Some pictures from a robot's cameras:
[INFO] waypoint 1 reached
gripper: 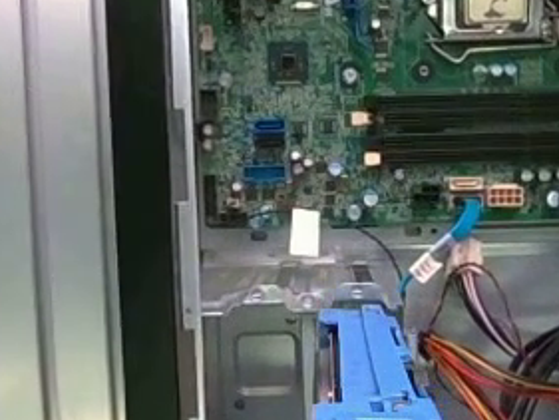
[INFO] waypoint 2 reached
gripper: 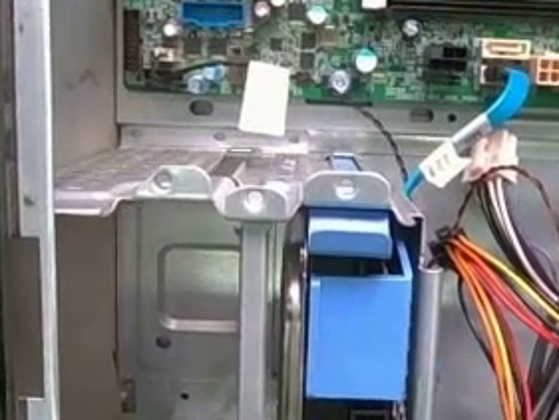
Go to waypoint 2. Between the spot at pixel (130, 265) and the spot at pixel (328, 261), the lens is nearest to the spot at pixel (328, 261).
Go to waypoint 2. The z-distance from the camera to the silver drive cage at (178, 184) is 15.9 cm.
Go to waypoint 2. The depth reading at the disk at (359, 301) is 16.4 cm.
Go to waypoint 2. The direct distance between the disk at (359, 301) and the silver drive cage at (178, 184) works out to 4.4 cm.
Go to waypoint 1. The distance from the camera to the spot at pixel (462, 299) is 42.6 cm.
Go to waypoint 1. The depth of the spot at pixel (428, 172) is 41.6 cm.
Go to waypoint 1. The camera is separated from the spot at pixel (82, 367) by 45.3 cm.
